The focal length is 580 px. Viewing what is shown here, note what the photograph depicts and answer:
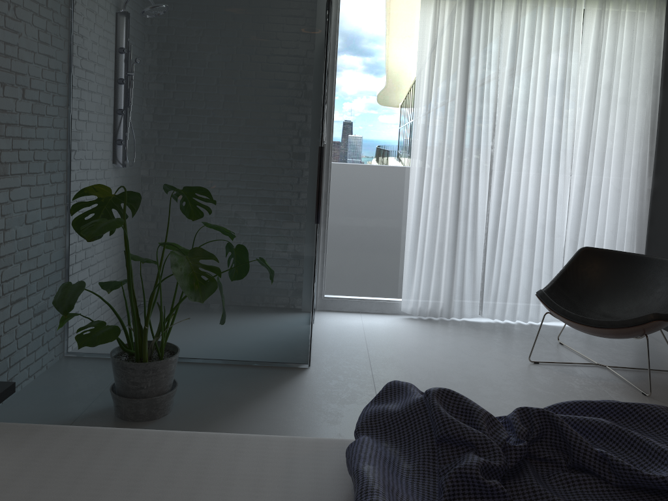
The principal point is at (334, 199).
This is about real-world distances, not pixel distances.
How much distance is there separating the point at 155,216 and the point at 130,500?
209cm

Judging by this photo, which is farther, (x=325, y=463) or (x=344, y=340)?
(x=344, y=340)

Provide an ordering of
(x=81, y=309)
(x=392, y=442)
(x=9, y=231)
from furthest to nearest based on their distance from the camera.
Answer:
(x=81, y=309) > (x=9, y=231) > (x=392, y=442)

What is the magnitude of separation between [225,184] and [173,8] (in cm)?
100

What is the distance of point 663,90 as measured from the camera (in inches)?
169

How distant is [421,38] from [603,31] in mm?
1332

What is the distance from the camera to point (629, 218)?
14.5ft

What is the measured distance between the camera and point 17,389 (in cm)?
279

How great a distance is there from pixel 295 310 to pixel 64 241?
53.0 inches

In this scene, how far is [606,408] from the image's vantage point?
1493 mm

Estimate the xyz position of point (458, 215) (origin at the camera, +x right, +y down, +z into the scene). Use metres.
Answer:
(0.95, 0.13, 4.37)

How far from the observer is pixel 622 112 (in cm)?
434

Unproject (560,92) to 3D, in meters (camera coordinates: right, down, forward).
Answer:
(1.69, -0.79, 4.32)

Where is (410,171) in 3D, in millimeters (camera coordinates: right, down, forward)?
(579, -205, 4352)

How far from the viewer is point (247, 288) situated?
3.27 meters

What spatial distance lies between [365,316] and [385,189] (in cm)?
99

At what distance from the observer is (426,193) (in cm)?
437

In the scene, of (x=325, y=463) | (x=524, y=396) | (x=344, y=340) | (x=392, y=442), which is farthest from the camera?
(x=344, y=340)

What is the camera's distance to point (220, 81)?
10.4 feet

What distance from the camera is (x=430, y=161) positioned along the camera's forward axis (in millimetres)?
4340

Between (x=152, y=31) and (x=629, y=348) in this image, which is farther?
(x=629, y=348)

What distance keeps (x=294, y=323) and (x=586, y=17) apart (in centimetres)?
310

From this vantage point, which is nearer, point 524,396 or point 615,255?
point 524,396
